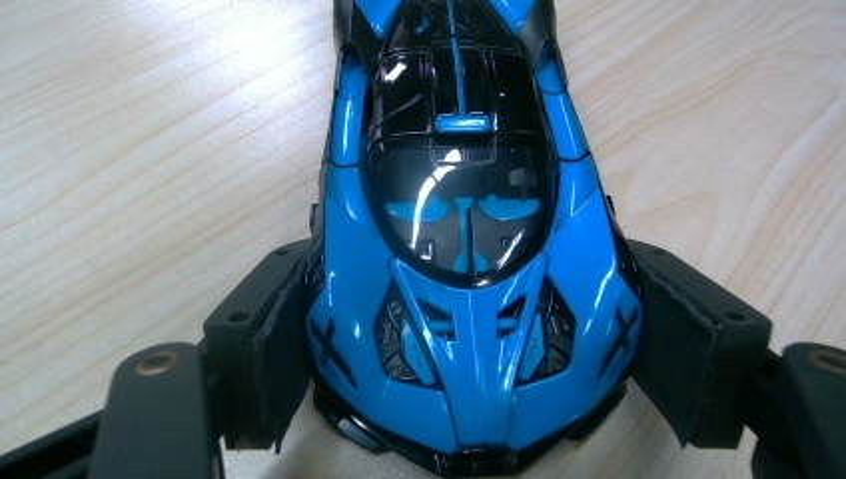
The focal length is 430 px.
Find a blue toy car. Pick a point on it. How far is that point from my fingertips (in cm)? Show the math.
Where the fingertips would meet: pixel (460, 268), depth ≈ 11.4 cm
Blue toy car: pixel (473, 314), depth ≈ 7.3 cm
Forward = object depth - fingertip depth = 7.3 - 11.4 = -4.1 cm
Right of the fingertips ≈ -0.1 cm
Down from the fingertips ≈ 0.5 cm
Total distance = √(forward² + right² + down²) = √((-4.1)² + (-0.1)² + 0.5²) = 4.1 cm
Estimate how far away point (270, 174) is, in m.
0.131
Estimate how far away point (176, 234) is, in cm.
12.1
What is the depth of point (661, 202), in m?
0.126
